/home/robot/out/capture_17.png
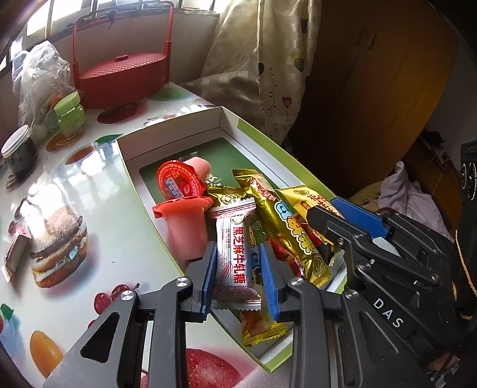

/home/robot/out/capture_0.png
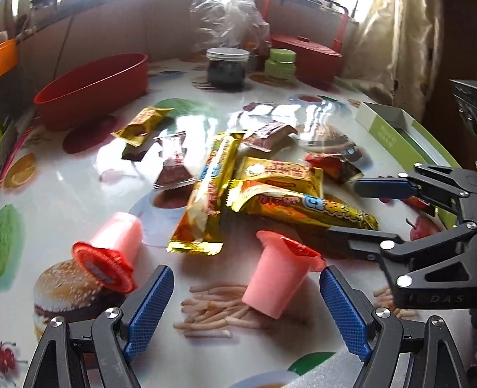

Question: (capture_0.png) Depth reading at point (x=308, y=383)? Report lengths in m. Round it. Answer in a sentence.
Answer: I'd say 0.09m.

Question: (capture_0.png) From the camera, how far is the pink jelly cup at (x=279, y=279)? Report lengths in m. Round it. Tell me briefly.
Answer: Estimated at 0.11m.

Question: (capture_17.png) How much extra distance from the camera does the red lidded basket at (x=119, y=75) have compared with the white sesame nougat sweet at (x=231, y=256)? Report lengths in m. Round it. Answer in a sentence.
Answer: Depth difference is 0.11m.

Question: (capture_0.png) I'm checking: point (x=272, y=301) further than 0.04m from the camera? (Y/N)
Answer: Y

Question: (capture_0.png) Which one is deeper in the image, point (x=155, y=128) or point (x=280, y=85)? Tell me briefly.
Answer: Point (x=280, y=85).

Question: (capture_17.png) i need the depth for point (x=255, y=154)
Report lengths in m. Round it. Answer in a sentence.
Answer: Point (x=255, y=154) sits about 0.23m away.

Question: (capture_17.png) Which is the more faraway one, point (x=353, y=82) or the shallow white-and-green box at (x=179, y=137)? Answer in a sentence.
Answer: The farther one is point (x=353, y=82).

